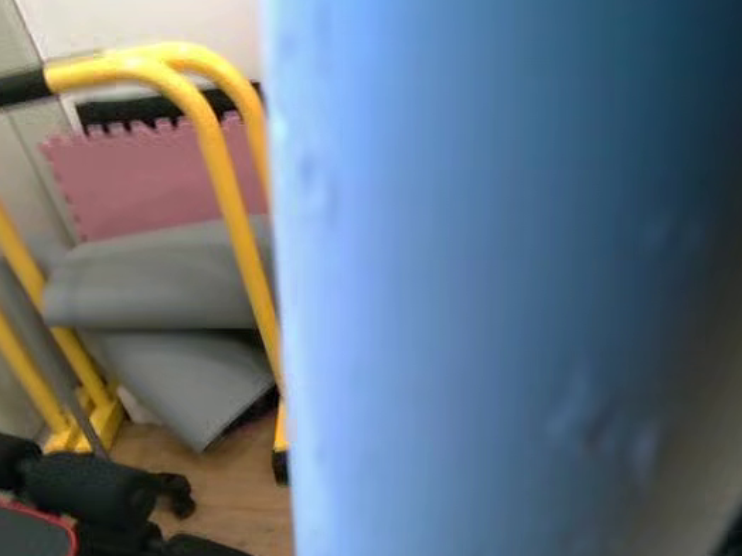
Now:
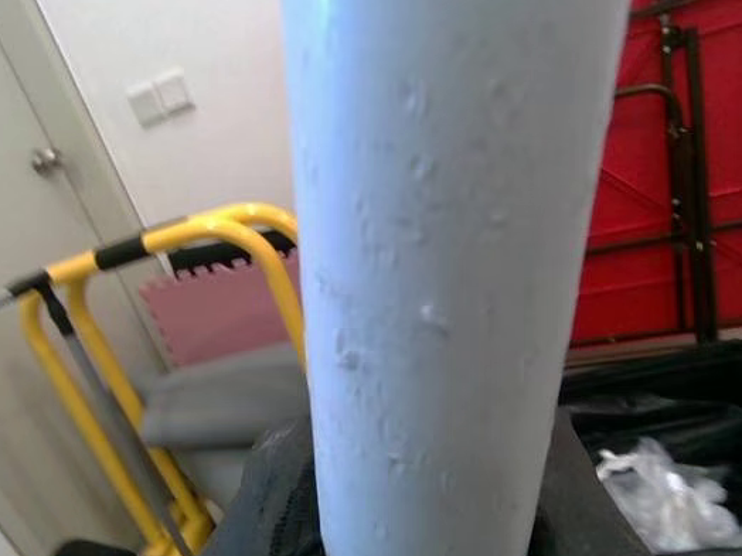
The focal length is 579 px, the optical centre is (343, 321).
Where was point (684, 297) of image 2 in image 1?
hidden
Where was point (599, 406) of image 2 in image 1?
hidden
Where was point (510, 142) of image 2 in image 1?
out of view
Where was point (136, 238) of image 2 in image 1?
[34, 71]
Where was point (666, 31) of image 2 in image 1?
out of view
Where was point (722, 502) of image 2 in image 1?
hidden
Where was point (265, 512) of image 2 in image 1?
on the gripper
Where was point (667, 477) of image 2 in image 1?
hidden
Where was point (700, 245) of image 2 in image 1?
hidden
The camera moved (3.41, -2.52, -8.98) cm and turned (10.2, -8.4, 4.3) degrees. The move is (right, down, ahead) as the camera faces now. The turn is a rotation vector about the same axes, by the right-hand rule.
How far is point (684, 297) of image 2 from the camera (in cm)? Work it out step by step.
Match in image 1: hidden, so can't triangulate
Depth ≈ 107.4 cm
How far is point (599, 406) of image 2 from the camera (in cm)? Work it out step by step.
Match in image 1: hidden, so can't triangulate
Depth ≈ 90.6 cm
